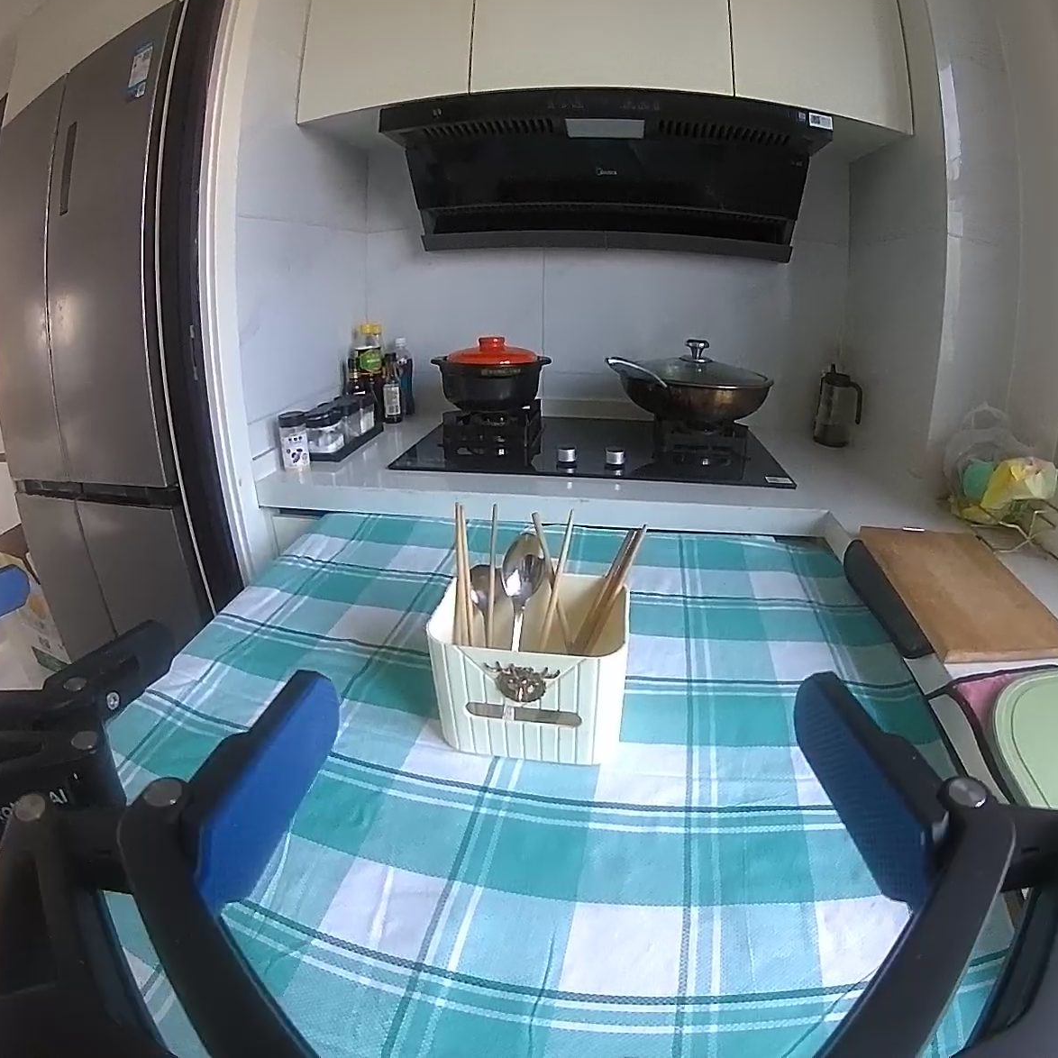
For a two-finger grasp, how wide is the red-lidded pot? Probably around 20.2 cm.
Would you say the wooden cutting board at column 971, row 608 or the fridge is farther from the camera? It would be the fridge.
